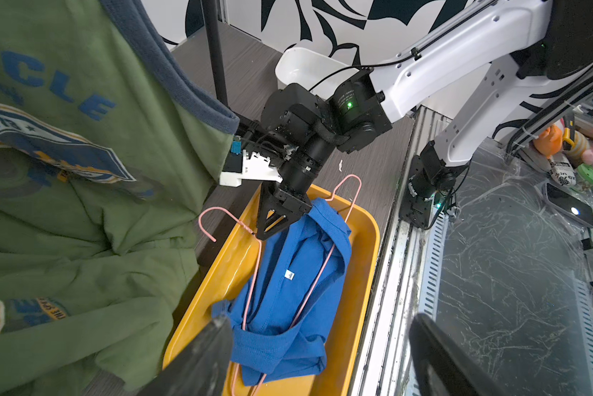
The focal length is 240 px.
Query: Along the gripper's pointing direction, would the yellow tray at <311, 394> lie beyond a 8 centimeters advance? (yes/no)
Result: yes
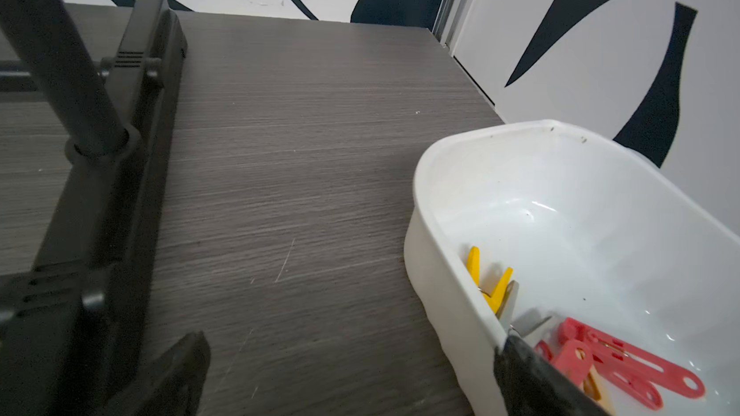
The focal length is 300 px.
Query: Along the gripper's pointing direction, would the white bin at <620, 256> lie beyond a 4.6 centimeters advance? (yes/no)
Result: yes
